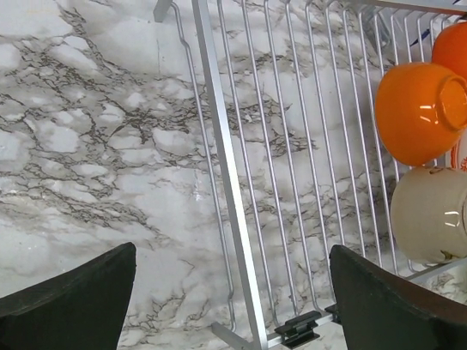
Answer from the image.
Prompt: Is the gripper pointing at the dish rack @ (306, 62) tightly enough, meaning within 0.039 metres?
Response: No

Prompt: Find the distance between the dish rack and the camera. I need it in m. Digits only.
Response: 0.382

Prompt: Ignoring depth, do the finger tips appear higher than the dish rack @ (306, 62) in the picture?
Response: No

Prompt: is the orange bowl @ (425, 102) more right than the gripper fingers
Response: Yes

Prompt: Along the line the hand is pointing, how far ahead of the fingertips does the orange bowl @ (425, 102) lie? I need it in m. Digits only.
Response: 0.215

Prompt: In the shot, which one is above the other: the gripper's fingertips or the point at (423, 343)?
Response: The gripper's fingertips

